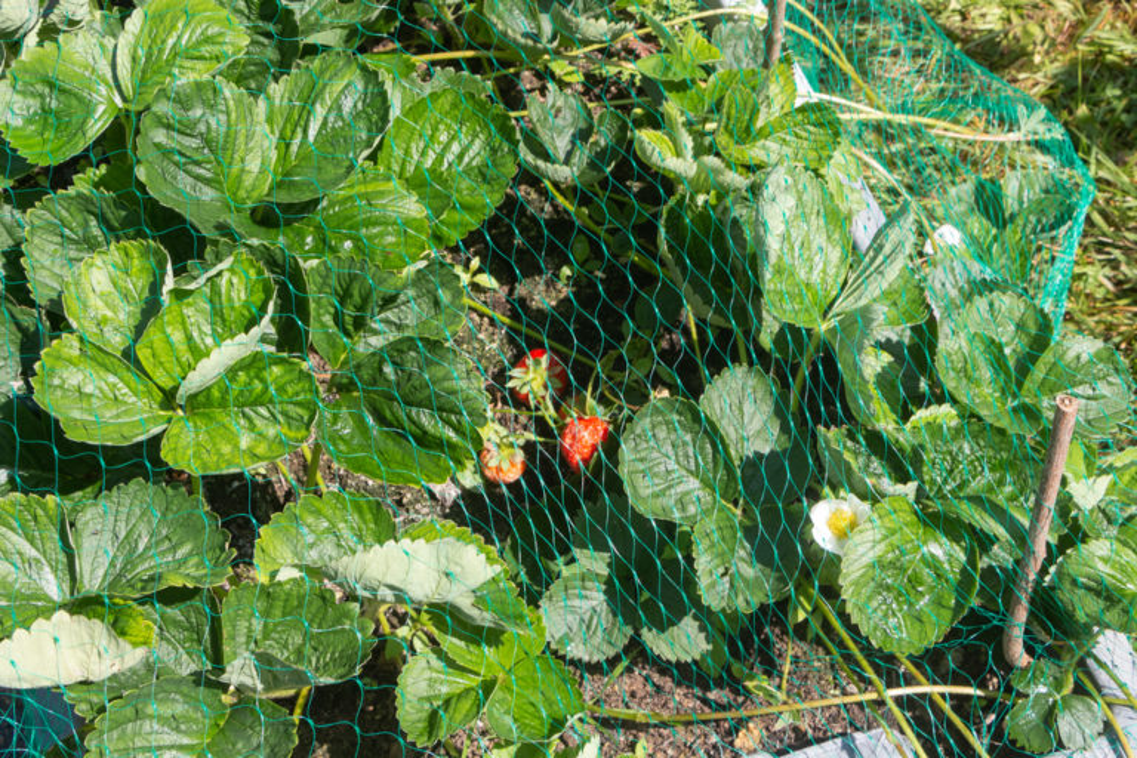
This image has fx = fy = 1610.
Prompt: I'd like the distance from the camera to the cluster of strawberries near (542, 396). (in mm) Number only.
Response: 1010

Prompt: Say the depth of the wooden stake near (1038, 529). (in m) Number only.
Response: 0.859

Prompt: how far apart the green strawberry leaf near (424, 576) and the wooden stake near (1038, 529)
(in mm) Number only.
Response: 329

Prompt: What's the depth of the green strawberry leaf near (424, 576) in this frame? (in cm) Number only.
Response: 79.2

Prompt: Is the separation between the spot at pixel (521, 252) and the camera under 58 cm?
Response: no

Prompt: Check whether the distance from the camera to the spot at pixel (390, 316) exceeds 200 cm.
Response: no

